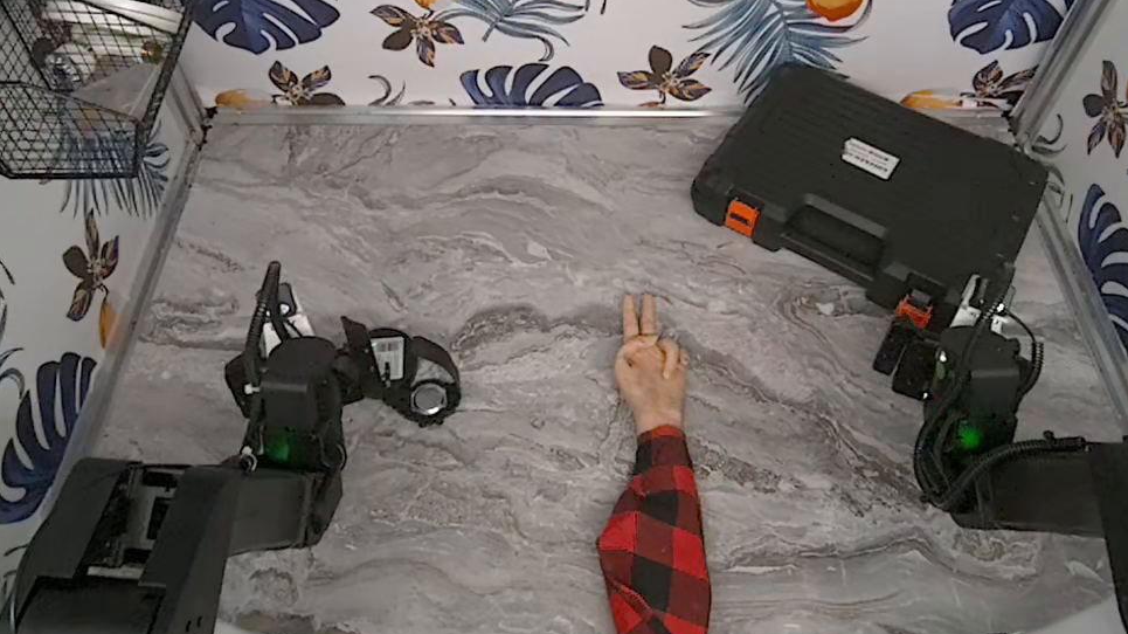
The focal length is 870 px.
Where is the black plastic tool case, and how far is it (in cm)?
(917, 206), 105.9 cm
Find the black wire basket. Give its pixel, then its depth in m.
(49, 52), 0.854 m
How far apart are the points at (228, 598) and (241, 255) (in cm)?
41.4
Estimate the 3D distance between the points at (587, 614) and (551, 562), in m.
0.060
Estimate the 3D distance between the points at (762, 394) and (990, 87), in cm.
62.4
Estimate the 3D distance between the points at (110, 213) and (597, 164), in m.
0.618
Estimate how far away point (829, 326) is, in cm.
103.1
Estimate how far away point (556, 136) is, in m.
1.224
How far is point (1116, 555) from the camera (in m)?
0.502
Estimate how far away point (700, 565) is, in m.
0.818
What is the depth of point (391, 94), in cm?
127.4
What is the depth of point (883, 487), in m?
0.906
